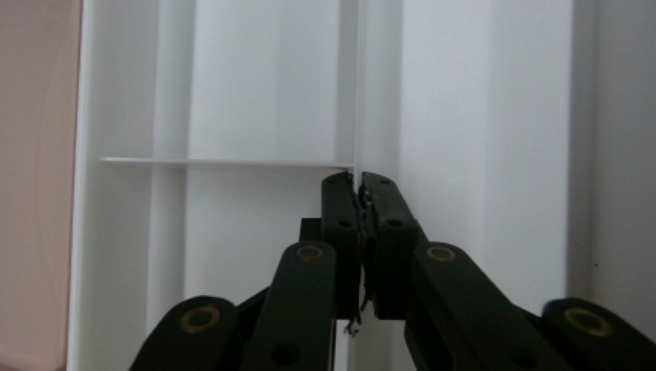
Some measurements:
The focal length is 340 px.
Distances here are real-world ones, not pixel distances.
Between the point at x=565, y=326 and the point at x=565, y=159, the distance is 6 in.
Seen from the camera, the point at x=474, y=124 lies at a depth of 7 in.
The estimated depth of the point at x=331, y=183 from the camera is 5 in.
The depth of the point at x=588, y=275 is 7 in.
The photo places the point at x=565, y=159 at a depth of 7 in.
